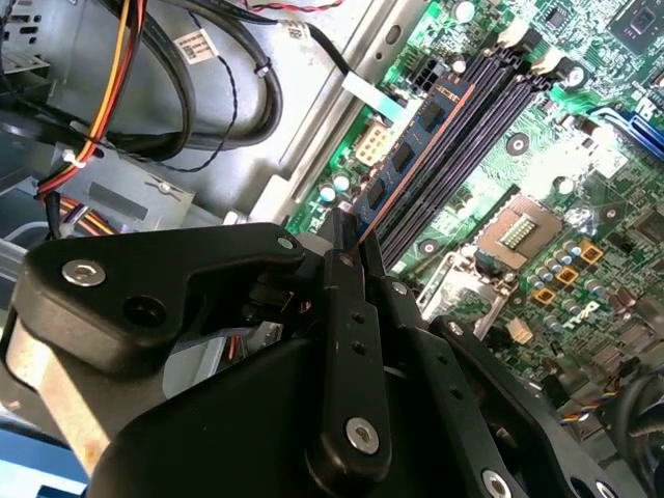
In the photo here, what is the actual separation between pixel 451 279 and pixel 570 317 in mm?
95

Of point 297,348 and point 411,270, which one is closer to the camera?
point 297,348

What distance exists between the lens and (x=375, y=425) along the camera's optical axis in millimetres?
65

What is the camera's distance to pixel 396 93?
0.657ft

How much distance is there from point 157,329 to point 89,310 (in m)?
0.010

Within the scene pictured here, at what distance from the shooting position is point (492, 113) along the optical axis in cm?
20.4

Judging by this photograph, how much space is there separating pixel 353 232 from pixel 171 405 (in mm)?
92

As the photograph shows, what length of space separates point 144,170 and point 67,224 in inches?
1.77

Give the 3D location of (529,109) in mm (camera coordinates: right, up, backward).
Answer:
(102, 71, -209)

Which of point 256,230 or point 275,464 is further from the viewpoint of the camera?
point 256,230

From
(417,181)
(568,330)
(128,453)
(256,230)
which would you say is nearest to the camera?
(128,453)

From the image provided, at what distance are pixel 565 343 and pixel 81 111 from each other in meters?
0.342

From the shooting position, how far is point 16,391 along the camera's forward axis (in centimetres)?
7.1

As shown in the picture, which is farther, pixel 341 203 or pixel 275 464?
pixel 341 203

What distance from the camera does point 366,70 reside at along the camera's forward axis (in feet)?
0.687

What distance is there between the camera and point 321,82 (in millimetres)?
218

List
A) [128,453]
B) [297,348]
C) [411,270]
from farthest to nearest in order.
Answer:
[411,270]
[297,348]
[128,453]

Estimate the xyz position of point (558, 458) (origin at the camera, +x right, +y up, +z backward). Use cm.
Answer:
(4.5, -4.1, -8.0)

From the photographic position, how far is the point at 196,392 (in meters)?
0.065

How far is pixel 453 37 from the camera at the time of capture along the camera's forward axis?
0.193 m

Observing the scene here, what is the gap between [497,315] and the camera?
27.9 centimetres

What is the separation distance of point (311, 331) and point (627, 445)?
233 millimetres

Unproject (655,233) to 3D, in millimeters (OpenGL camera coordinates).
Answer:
(193, 8, -242)
